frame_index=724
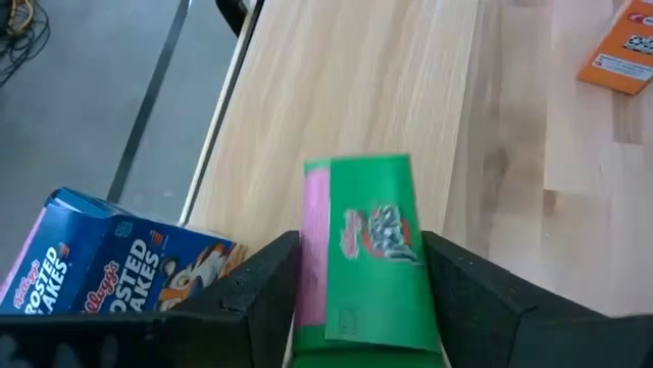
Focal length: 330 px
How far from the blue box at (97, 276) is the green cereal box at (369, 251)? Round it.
12 cm
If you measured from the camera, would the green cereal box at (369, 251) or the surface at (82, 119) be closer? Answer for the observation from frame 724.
the green cereal box at (369, 251)
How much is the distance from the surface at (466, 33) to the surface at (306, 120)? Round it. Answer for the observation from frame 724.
14 cm
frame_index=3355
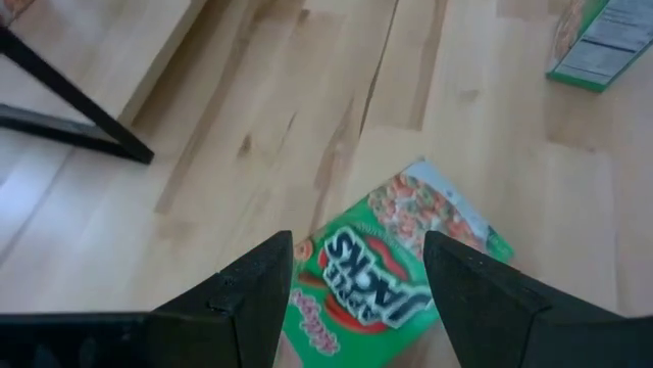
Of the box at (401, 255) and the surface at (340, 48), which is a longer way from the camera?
the surface at (340, 48)
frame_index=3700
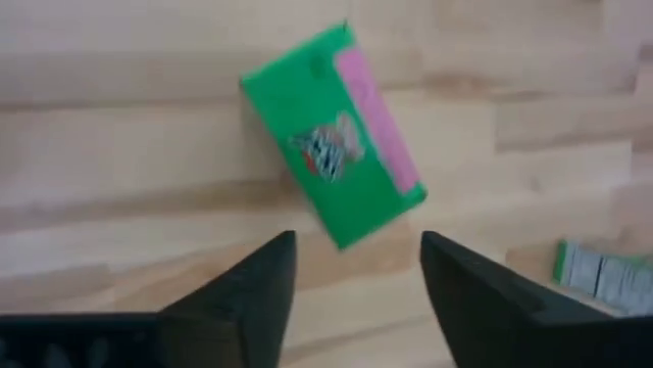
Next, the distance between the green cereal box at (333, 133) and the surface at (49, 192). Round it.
19 cm
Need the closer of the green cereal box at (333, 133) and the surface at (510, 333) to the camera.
the surface at (510, 333)
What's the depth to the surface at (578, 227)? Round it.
32 cm
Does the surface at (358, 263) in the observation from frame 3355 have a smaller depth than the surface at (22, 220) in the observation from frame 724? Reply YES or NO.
YES
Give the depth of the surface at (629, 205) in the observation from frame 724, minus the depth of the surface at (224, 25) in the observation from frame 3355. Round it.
-8 cm
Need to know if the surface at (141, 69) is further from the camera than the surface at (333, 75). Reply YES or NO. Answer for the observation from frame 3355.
NO
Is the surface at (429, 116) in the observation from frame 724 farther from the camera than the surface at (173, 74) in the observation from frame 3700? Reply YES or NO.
YES
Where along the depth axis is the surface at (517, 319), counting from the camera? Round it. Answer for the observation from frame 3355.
6 cm
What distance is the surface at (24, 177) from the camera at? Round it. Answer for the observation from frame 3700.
19 cm
